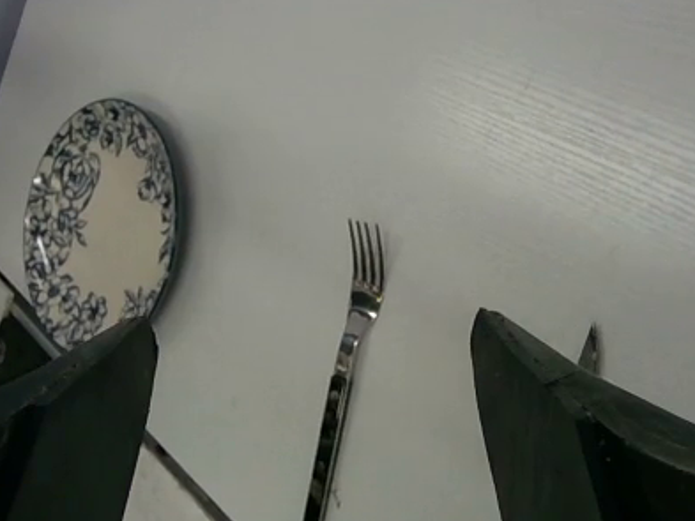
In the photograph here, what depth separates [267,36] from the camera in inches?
19.59

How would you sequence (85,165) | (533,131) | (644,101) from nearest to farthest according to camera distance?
(644,101) < (533,131) < (85,165)

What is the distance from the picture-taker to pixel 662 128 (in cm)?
33.7

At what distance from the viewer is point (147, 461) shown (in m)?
0.552

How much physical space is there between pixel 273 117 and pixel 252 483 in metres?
0.255

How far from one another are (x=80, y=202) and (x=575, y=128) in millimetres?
435

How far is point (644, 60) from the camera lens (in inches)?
13.48

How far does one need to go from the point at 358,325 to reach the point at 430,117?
0.443 ft

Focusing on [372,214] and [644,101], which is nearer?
[644,101]

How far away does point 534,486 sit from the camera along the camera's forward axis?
0.341 feet

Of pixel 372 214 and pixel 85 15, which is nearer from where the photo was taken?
pixel 372 214

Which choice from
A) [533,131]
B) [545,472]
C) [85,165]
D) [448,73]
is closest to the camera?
[545,472]

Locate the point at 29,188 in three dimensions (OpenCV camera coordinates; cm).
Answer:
(-31.3, -7.1, 67.9)

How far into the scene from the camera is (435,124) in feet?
1.353

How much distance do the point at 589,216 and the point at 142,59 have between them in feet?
1.327

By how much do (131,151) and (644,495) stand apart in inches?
22.04

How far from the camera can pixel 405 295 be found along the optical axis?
420mm

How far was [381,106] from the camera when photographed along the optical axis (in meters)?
0.436

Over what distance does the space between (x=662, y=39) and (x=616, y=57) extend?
22 mm

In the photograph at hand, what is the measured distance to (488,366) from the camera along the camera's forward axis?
0.134 m

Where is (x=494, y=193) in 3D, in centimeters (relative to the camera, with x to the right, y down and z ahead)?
(8.1, -3.7, 38.8)

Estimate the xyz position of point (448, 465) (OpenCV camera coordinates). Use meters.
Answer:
(0.057, 0.116, 0.399)

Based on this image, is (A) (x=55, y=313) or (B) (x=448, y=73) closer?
(B) (x=448, y=73)
